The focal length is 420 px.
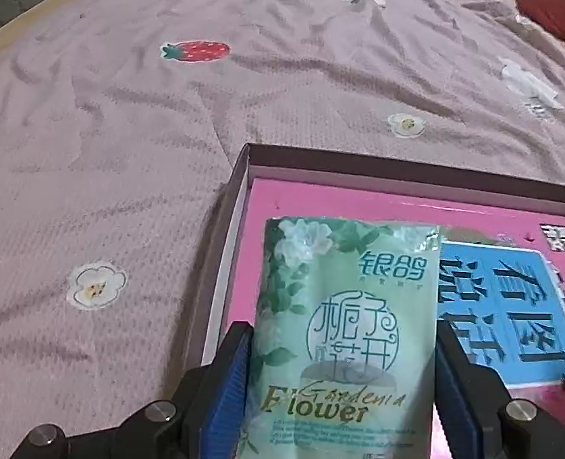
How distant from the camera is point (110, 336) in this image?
21.1 centimetres

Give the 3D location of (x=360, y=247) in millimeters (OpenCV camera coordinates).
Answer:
(21, 5, 112)

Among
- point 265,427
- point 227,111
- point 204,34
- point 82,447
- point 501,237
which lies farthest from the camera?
point 204,34

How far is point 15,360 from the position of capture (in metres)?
0.19

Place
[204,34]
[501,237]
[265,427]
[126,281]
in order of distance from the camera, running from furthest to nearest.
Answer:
[204,34], [501,237], [126,281], [265,427]

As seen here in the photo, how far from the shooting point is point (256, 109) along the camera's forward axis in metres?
0.37

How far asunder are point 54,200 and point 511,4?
0.89 m

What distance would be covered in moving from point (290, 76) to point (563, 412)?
0.38 metres

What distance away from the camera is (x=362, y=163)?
0.993ft

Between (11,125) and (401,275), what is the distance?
0.36m

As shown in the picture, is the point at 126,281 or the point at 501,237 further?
the point at 501,237

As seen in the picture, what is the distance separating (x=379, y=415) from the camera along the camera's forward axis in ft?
0.31

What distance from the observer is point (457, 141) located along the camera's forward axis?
36.1 cm

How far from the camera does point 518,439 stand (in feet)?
0.20

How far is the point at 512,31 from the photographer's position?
24.87 inches

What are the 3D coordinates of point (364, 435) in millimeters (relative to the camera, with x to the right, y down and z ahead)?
(19, 51, 93)

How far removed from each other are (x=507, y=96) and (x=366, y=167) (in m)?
0.28

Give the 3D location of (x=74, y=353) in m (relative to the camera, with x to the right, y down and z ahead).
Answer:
(-0.116, 0.067, 0.201)

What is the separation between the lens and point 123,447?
0.218 ft

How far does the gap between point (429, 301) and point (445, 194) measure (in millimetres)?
230

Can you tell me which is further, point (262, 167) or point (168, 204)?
point (262, 167)

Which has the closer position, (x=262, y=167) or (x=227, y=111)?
(x=262, y=167)

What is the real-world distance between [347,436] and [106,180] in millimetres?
258
